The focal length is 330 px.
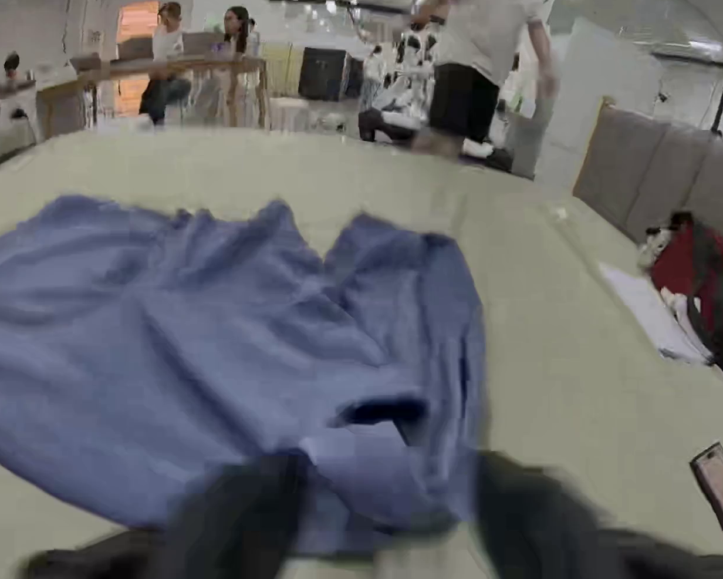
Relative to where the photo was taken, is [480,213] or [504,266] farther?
[480,213]

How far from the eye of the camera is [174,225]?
347mm

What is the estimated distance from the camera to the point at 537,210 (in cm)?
68.9

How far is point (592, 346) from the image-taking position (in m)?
0.306

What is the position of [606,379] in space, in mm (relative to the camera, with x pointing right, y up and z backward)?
(245, -89, -266)

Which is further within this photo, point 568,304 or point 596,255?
point 596,255

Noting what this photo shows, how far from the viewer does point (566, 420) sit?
0.737 ft

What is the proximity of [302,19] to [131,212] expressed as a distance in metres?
8.381

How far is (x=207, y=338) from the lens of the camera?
0.228 meters

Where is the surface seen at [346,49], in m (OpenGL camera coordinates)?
(-0.460, 5.513, -6.460)

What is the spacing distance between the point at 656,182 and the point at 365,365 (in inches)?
34.39

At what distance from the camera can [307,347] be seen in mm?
239

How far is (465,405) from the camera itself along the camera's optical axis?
201 mm

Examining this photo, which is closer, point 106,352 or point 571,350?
point 106,352

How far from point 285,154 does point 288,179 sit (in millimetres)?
209

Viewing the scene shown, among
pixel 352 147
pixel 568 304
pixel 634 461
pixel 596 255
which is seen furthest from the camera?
pixel 352 147

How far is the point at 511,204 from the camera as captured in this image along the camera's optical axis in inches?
26.85

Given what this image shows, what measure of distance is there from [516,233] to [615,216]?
0.502 meters

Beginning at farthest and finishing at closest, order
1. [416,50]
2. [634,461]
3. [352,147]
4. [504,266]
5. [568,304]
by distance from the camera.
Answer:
[416,50], [352,147], [504,266], [568,304], [634,461]

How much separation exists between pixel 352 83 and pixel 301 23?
1.948 metres

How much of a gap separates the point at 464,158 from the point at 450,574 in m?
2.888

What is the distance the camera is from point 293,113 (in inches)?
86.77

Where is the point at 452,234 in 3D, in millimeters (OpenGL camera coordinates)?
(135, 83, -480)
